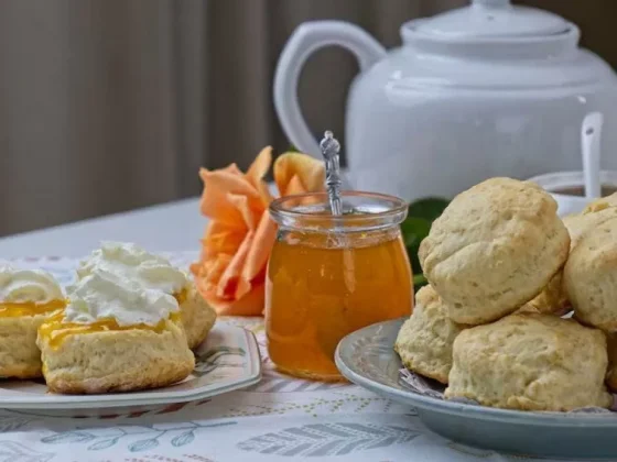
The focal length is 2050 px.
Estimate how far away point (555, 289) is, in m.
0.81
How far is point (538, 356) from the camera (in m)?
0.78
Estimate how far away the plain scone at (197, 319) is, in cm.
91.1
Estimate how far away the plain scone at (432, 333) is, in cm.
82.7
